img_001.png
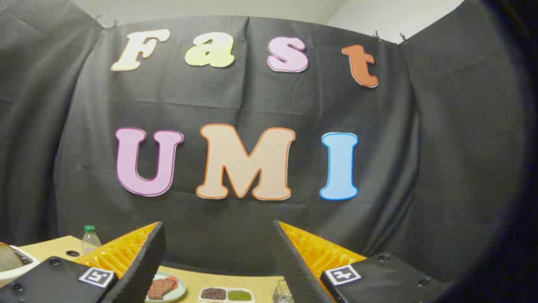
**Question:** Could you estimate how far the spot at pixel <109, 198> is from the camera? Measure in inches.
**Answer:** 26

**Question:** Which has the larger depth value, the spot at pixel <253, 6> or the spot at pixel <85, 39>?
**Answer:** spot at pixel <253, 6>

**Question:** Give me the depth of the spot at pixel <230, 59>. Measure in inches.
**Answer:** 31

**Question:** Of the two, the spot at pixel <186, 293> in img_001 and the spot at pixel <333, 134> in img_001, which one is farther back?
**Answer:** spot at pixel <333, 134> in img_001

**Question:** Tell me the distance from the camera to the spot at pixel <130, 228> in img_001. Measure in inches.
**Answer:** 26

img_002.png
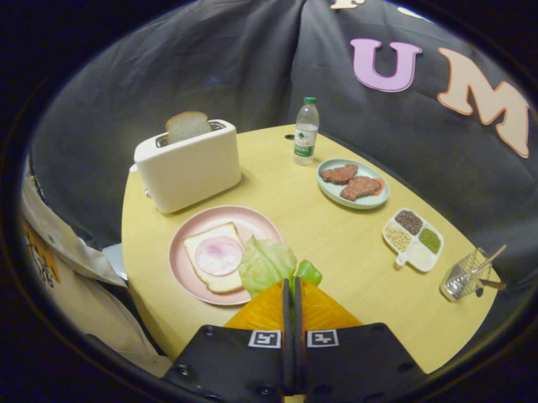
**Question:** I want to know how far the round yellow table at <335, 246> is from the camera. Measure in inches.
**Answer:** 13

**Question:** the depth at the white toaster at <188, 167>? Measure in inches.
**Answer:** 13

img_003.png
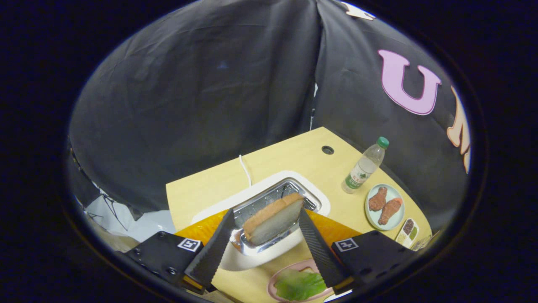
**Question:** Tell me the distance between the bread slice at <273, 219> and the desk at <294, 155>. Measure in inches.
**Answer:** 15

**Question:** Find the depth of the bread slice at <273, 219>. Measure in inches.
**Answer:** 5

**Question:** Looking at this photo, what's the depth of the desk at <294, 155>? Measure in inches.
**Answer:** 20

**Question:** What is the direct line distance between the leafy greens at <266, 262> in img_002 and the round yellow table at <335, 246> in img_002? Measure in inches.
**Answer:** 9

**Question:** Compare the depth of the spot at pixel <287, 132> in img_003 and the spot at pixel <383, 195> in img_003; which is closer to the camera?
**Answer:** spot at pixel <383, 195> in img_003

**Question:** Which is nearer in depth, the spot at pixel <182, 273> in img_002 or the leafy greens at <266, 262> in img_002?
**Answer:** leafy greens at <266, 262> in img_002

